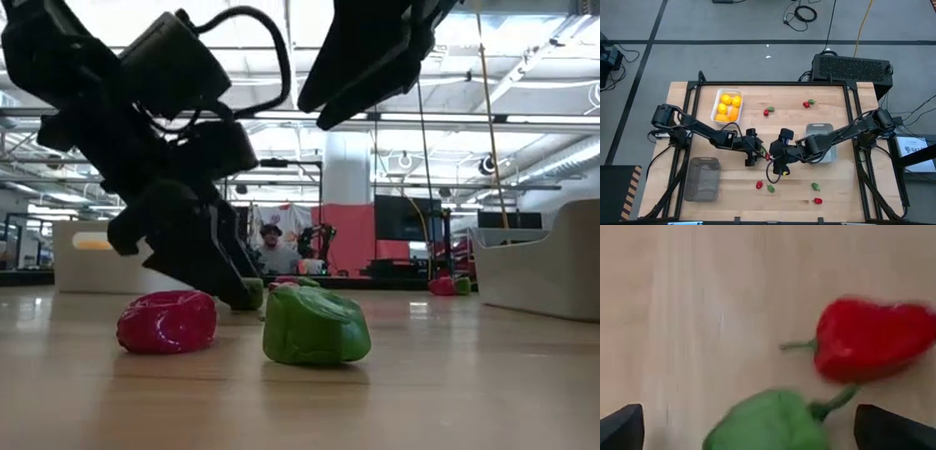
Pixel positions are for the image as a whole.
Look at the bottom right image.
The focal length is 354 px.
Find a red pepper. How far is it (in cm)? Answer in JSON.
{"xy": [874, 337], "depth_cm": 10.2}
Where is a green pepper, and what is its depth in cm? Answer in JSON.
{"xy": [765, 442], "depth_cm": 9.3}
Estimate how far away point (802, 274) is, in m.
0.137
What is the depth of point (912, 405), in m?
0.113
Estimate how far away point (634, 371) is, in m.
0.129
